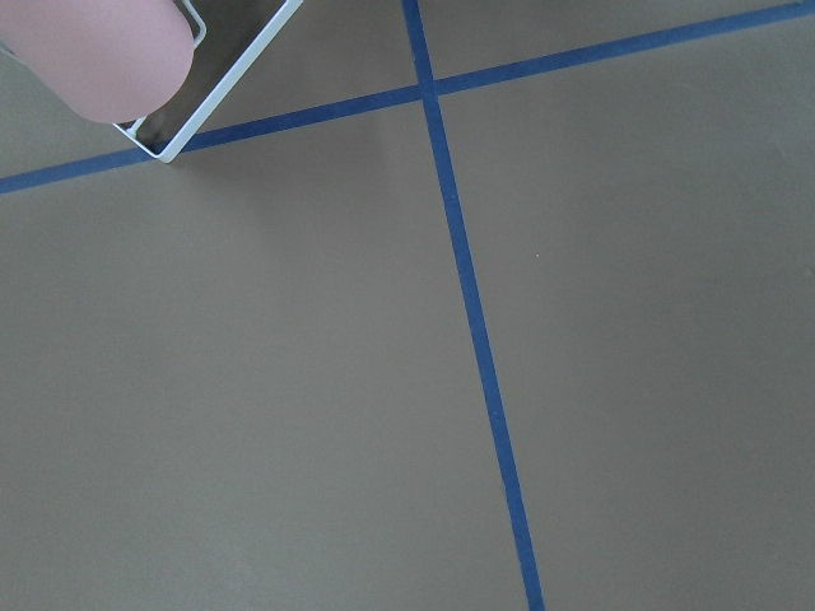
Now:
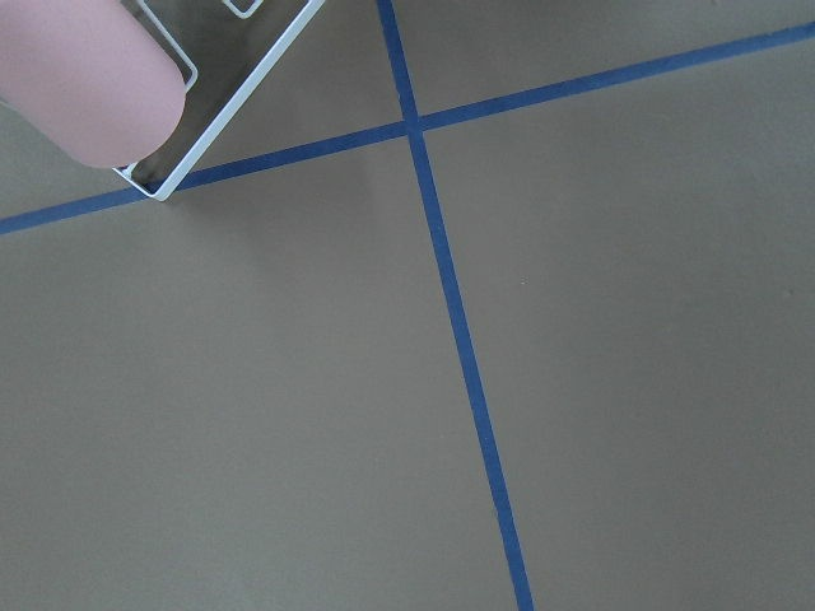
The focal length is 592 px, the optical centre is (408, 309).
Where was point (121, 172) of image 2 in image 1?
[125, 131]
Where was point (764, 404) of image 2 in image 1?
[780, 384]
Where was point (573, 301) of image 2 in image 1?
[589, 274]
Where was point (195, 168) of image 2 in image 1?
[202, 129]
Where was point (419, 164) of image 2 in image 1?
[434, 130]
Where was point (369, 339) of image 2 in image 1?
[379, 309]
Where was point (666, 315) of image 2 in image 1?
[684, 291]
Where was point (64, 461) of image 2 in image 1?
[64, 427]
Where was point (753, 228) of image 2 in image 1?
[775, 204]
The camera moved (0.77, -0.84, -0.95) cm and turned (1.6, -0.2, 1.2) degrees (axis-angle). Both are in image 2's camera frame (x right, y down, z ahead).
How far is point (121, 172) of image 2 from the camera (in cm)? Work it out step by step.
Same point in image 1: (125, 131)
Lens distortion: small
With the camera's turn undone = (125, 131) rotated by (-1.6, 0.2, -1.2) degrees = (126, 155)
Disparity in y = 155 - 172 = -17 px
Pixels from centre = 155 - 309 = -154 px
Depth = (focal length * move down - pixels from centre * move ahead) / disparity = (592 * (-0.84) - (-154) * (-0.95)) / (-17) = (-497.28 - 146.3) / (-17) = -643.58 / (-17) = 37.9 cm
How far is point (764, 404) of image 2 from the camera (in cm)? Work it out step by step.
Same point in image 1: (780, 384)
Lens distortion: small
With the camera's turn undone = (780, 384) rotated by (-1.6, 0.2, -1.2) degrees = (786, 393)
Disparity in x = 786 - 764 = 22 px
Pixels from centre = 786 - 408 = 378 px
Depth = (focal length * move right - pixels from centre * move ahead) / disparity = (592 * 0.77 - 378 * (-0.95)) / 22 = (455.84 - (-359.1)) / 22 = 814.94 / 22 = 37.0 cm
